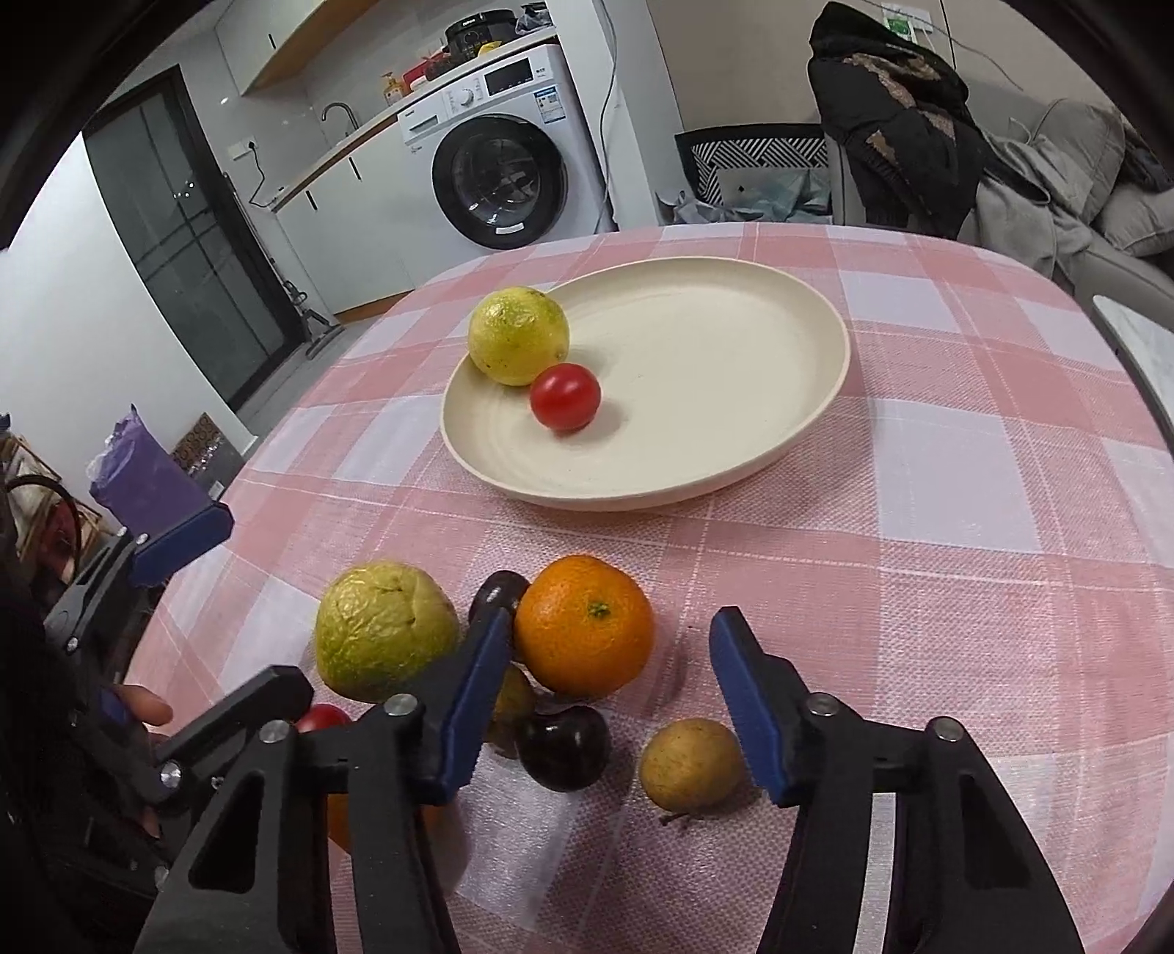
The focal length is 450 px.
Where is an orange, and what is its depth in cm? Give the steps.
Location: (585, 617)
Edges: (524, 595), (645, 664)
Span in the image = √((645 - 524)² + (664 - 595)²) = 139 px
Actual span ≈ 3.8 cm
Distance from the camera = focal length · actual span / span in the image = 450 · 3.8 / 139 = 12.3 cm
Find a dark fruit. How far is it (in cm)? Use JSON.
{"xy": [564, 750], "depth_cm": 10.2}
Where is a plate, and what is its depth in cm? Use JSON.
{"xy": [715, 362], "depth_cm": 21.0}
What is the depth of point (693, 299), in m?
0.244
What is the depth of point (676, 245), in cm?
33.3
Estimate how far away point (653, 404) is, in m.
0.203
